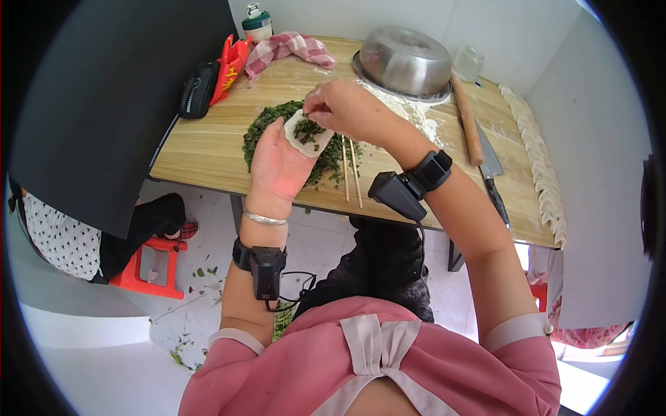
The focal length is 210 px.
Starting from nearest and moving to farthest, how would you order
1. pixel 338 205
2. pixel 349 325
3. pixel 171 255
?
pixel 349 325 < pixel 338 205 < pixel 171 255

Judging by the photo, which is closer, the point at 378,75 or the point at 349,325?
the point at 349,325

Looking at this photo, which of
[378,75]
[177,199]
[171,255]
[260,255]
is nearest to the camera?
[260,255]

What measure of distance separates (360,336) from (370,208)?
207 millimetres

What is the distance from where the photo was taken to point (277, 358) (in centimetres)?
19.1

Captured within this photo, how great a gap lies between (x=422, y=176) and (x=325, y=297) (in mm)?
344

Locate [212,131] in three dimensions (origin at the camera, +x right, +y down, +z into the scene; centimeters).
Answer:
(-27.8, -17.7, 41.7)

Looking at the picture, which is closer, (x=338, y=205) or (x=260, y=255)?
(x=260, y=255)

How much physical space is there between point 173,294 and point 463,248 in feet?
4.45

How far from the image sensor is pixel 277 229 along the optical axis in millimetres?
269

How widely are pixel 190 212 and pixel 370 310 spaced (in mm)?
1190

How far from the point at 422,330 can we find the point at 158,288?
1388 mm

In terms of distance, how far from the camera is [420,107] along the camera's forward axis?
43.7cm

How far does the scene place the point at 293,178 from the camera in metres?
0.27

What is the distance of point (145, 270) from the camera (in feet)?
2.94

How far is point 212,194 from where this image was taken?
3.660 feet

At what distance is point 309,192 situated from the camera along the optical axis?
0.37 m

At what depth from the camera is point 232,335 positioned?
21.6 cm

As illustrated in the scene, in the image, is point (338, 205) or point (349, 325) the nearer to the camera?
point (349, 325)

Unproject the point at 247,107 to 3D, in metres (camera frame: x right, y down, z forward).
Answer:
(-0.200, -0.239, 0.439)

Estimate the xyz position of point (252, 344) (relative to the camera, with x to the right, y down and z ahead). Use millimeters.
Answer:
(-101, 175, 219)

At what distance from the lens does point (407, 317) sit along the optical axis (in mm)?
364

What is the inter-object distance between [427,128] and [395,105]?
9.2 cm
